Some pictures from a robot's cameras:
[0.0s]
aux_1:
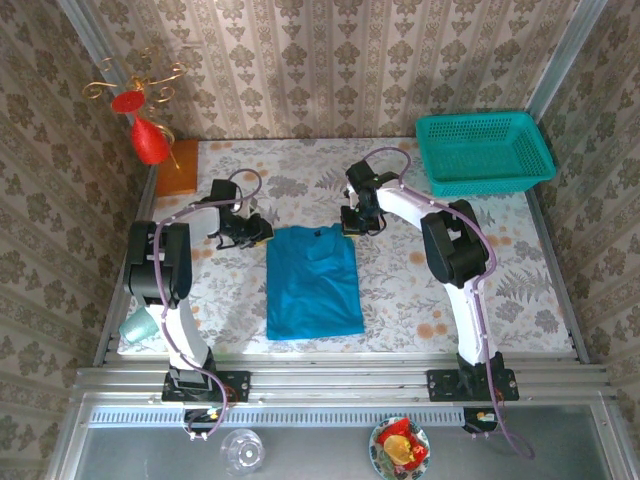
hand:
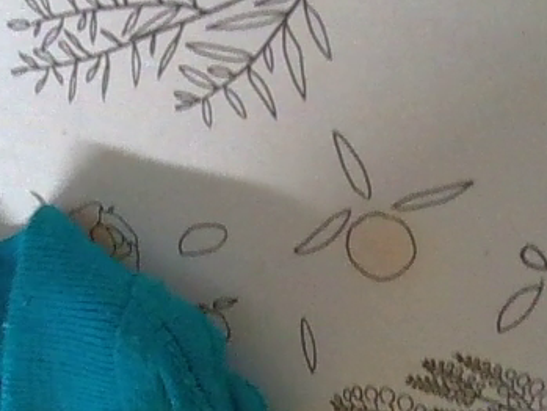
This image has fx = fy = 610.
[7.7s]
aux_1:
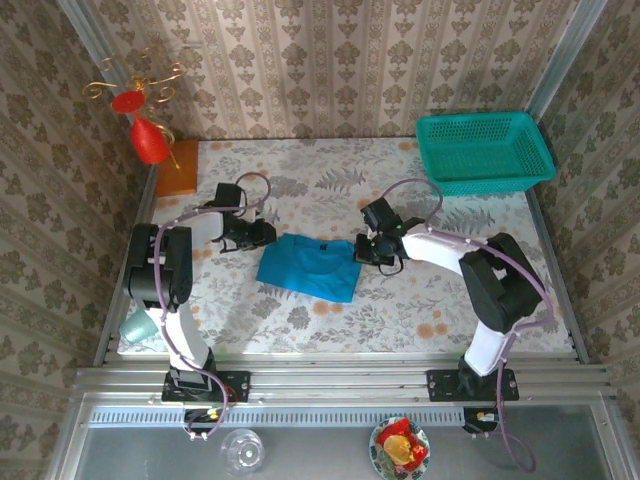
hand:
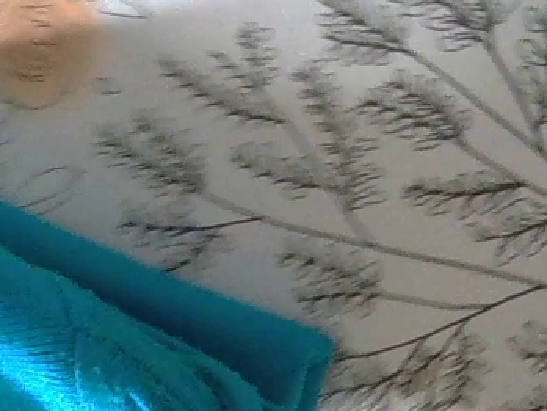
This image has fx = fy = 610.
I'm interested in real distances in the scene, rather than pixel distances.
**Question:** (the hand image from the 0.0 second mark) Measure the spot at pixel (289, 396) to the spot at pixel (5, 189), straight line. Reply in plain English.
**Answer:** approx 56 mm

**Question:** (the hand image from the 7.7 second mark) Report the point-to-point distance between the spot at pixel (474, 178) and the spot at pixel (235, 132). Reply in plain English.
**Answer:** My estimate is 41 mm.

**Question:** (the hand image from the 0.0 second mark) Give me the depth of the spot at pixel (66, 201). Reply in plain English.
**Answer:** The spot at pixel (66, 201) sits about 95 mm away.

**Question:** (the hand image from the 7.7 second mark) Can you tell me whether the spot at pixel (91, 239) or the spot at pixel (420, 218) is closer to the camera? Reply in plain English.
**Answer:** That would be the spot at pixel (420, 218).

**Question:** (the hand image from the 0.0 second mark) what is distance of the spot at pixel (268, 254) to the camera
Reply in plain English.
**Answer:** Close to 87 mm.

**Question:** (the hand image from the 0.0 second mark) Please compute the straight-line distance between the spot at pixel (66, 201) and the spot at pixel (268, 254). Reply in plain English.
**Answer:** My estimate is 34 mm.

